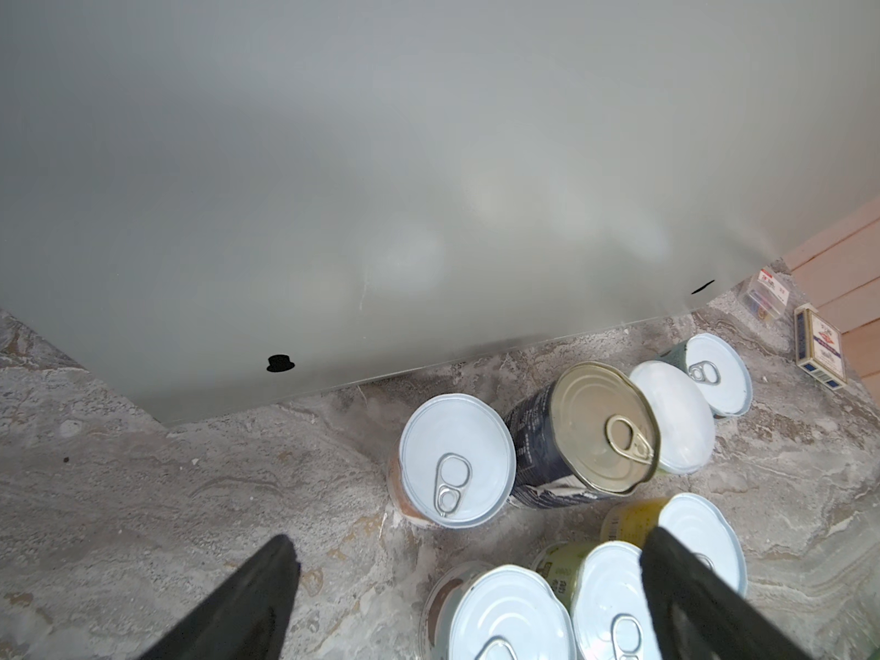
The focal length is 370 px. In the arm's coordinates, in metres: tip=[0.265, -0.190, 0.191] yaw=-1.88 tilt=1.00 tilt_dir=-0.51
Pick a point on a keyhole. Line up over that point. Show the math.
Keyhole: pixel (281, 363)
Where the gripper would land: (381, 558)
Gap right in the image: about -0.074 m
Gap up in the image: about 0.092 m
Image right, in the arm's axes = (cos(yaw), sin(yaw)) = (cos(-1.88), sin(-1.88)) = (-0.304, -0.953)
Image up, in the arm's axes = (-sin(yaw), cos(yaw)) = (0.953, -0.304)
Move = gap right * image right + gap up * image up = -0.074 * (-0.304, -0.953) + 0.092 * (0.953, -0.304) = (0.110, 0.043) m
Target = tip + move = (0.265, -0.190) + (0.110, 0.043) = (0.375, -0.147) m
Length of the move = sqrt(0.110^2 + 0.043^2) = 0.118 m
Lined up before moving (within 0.02 m)? 0.118 >= 0.02, so no
